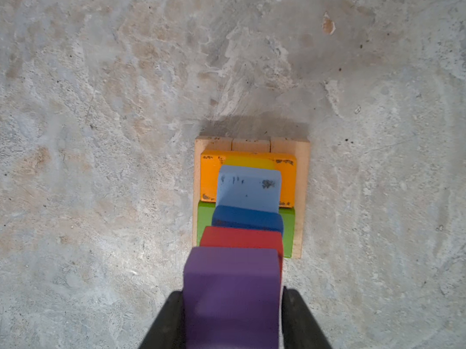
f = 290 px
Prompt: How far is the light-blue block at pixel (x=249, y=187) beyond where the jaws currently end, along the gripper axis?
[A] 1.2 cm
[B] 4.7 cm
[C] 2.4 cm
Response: B

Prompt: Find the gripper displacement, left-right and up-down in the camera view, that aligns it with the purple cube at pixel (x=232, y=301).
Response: 0.1 cm to the right, then 0.6 cm up

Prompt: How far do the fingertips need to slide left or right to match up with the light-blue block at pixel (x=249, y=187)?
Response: 0.8 cm to the right

